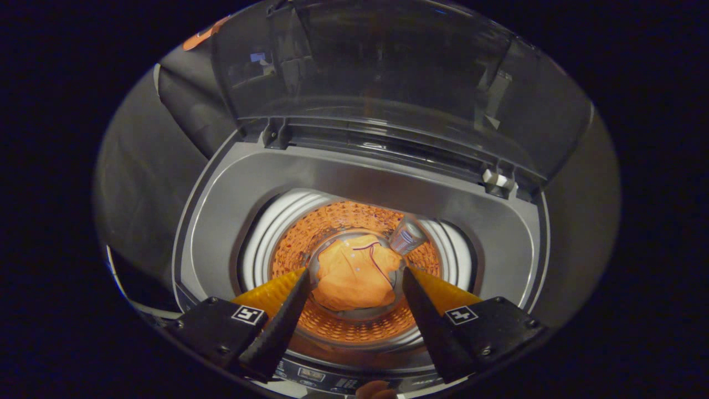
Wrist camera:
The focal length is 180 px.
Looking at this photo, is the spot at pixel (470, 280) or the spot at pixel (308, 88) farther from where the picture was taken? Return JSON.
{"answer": "spot at pixel (470, 280)"}
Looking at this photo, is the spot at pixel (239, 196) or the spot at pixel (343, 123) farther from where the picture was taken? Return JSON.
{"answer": "spot at pixel (239, 196)"}
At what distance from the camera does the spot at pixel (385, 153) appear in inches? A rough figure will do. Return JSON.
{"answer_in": 6}
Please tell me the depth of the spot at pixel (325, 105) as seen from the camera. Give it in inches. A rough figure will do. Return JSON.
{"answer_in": 5}
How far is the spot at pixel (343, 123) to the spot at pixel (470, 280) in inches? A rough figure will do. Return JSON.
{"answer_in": 9}
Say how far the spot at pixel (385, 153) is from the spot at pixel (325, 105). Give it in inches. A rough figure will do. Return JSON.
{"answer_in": 3}
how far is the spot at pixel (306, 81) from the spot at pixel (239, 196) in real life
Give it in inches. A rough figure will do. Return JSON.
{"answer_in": 6}
